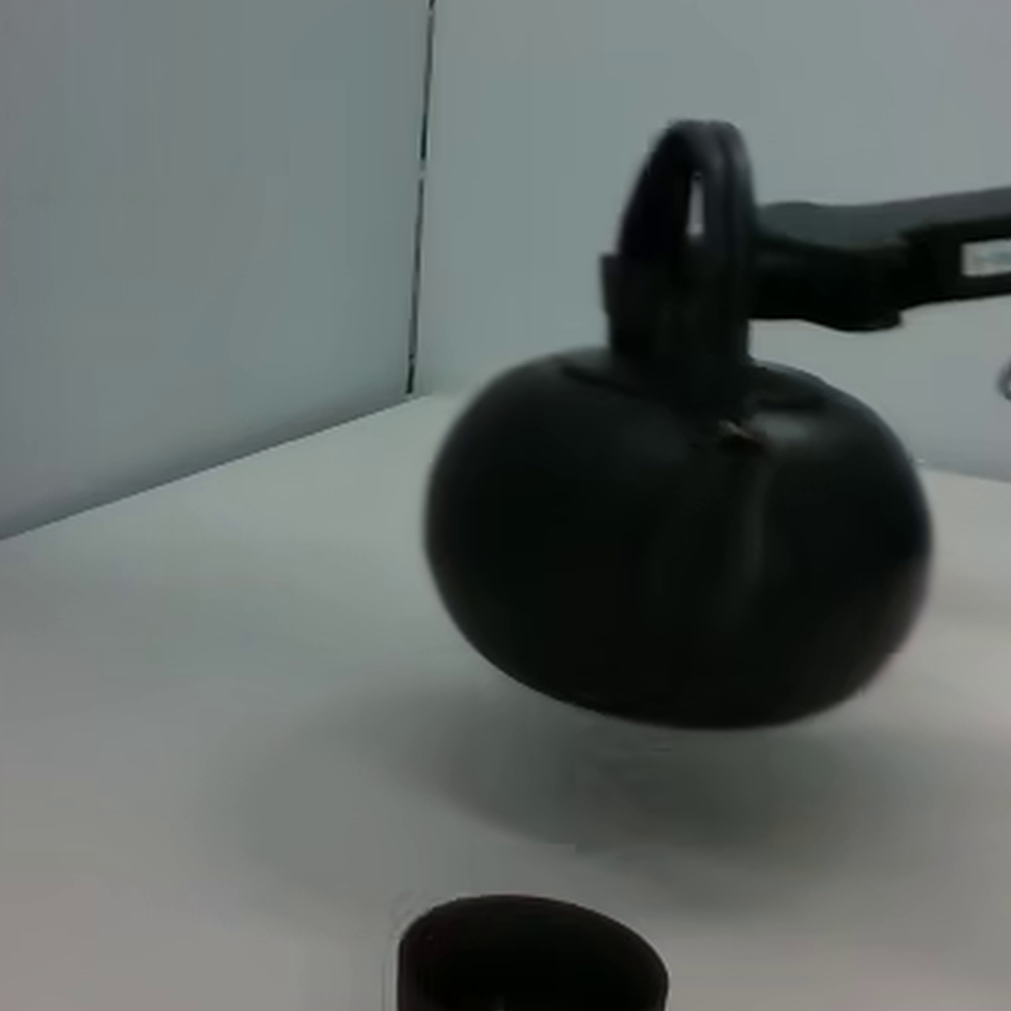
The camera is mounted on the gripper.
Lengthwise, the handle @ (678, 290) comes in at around 6.2 centimetres.
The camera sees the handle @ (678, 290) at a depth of 42.1 centimetres.
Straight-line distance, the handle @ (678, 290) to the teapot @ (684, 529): 5.7 centimetres.
